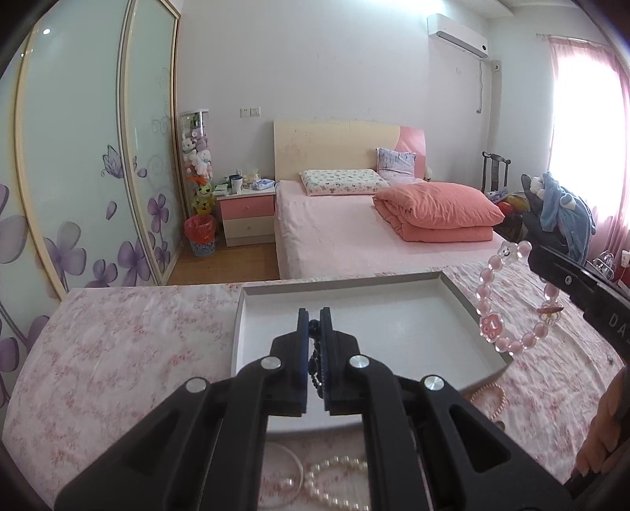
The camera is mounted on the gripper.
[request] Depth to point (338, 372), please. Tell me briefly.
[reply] The range from the camera to point (338, 372) is 7.5 cm.
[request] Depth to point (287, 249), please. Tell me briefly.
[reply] The range from the camera to point (287, 249) is 117.2 cm.
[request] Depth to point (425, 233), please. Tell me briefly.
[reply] The range from the camera to point (425, 233) is 115.1 cm.
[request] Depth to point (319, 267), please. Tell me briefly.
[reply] The range from the camera to point (319, 267) is 98.7 cm.
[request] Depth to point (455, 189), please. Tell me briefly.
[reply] The range from the camera to point (455, 189) is 121.5 cm.
